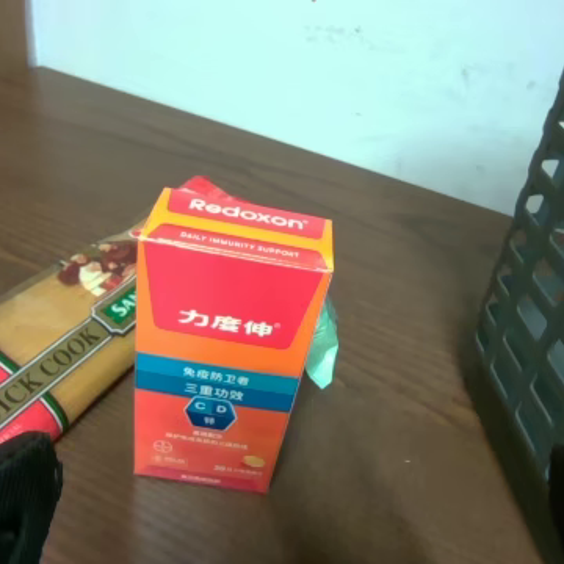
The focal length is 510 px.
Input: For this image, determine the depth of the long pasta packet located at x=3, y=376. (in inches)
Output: The camera is 10 in from the long pasta packet located at x=3, y=376.
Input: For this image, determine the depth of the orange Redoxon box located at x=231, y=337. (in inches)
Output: The camera is 8 in from the orange Redoxon box located at x=231, y=337.
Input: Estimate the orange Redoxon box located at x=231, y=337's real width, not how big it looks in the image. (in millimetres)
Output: About 66 mm, judging by the image.
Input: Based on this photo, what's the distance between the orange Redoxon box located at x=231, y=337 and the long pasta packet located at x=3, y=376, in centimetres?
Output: My estimate is 13 cm.
